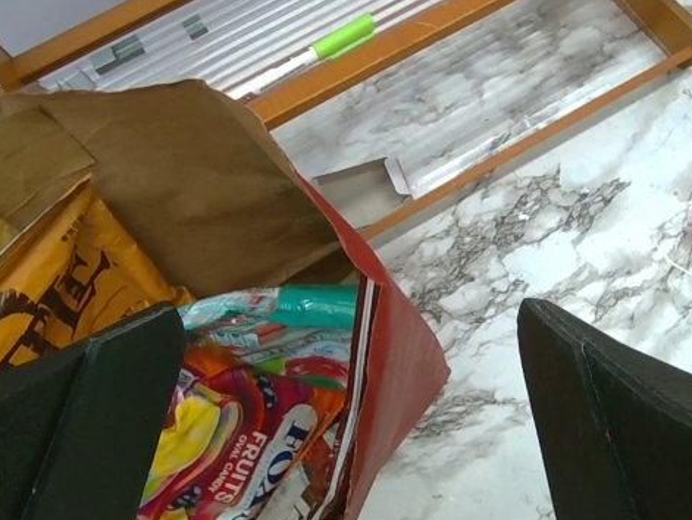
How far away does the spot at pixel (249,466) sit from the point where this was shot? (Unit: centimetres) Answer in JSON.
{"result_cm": 34.2}
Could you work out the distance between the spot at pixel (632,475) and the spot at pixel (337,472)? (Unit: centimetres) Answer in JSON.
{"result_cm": 12.7}
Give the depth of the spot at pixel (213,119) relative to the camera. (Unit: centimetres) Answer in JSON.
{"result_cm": 26.6}
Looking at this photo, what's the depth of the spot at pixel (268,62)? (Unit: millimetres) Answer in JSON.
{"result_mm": 358}
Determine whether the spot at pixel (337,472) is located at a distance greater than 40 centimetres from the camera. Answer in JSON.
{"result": false}
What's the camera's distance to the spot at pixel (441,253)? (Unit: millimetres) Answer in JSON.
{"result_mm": 461}
